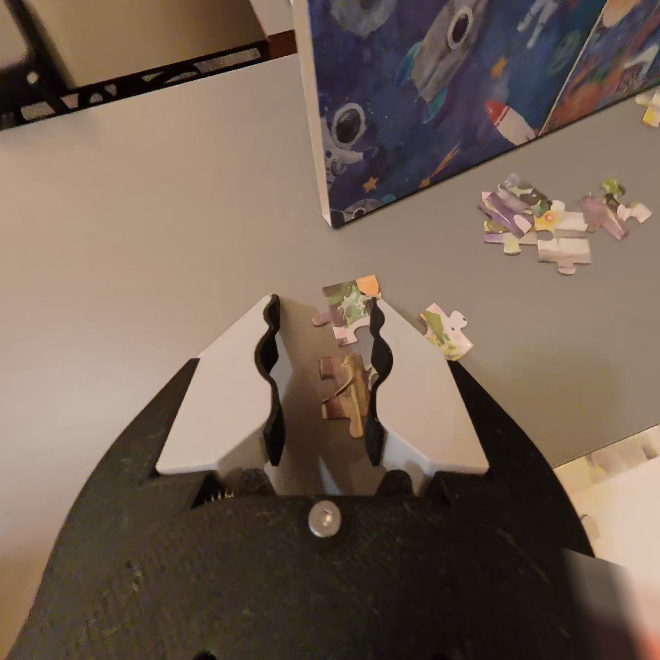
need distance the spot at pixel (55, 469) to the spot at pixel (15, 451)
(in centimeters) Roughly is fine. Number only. 2
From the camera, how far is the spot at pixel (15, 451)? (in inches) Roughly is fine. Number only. 5
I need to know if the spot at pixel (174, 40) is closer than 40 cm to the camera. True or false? true
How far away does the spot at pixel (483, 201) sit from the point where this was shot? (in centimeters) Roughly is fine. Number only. 17
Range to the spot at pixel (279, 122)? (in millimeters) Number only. 178
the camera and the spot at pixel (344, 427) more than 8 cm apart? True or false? true
